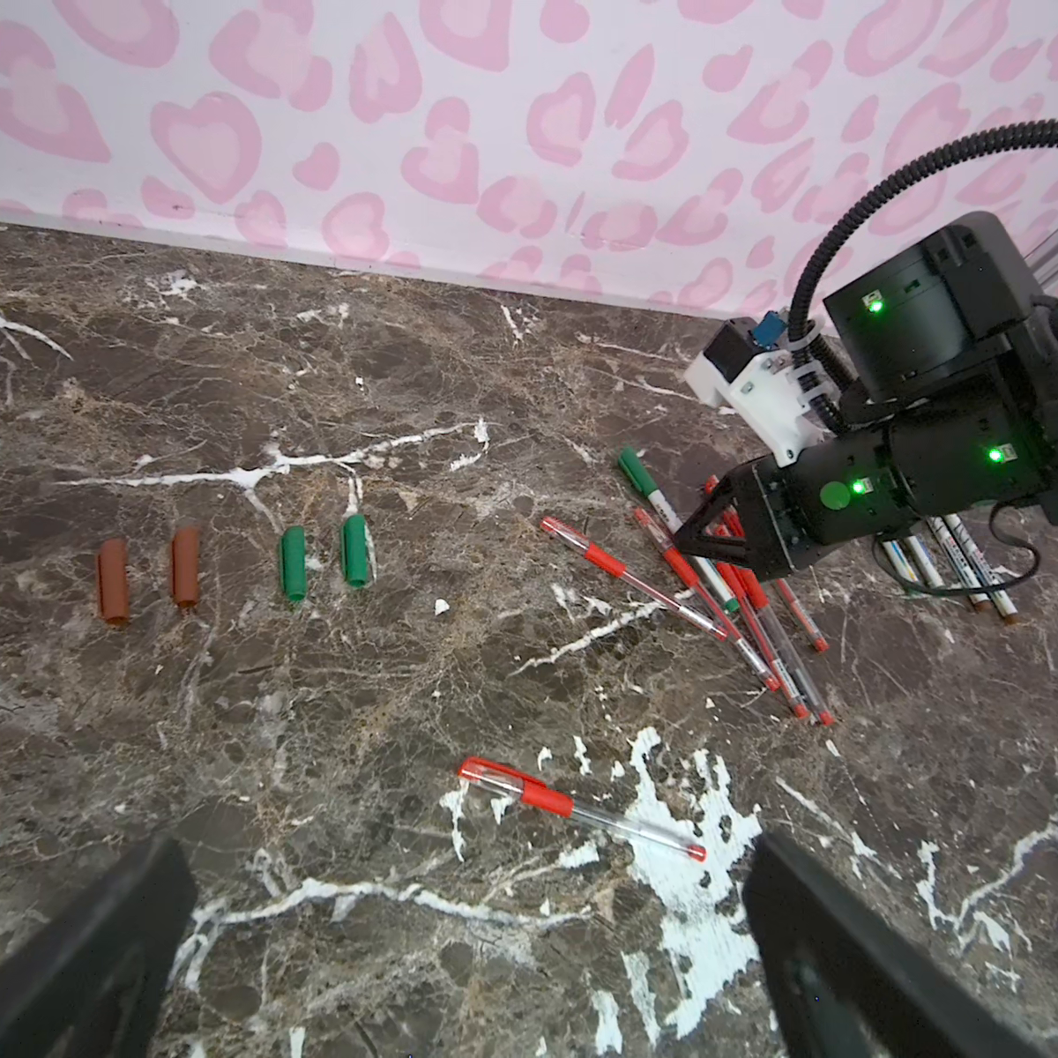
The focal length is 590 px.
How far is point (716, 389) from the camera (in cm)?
37.5
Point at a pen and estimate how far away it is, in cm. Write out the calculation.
Pixel: (487, 773)
Endpoints: (462, 765), (705, 858)
Apparent size = √((705 − 462)² + (858 − 765)²) = 260 px
Actual size ≈ 15.0 cm
Depth = focal length × actual size / apparent size = 590 × 15.0 / 260 = 34.0 cm
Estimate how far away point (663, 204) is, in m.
0.55
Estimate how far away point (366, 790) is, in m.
0.31
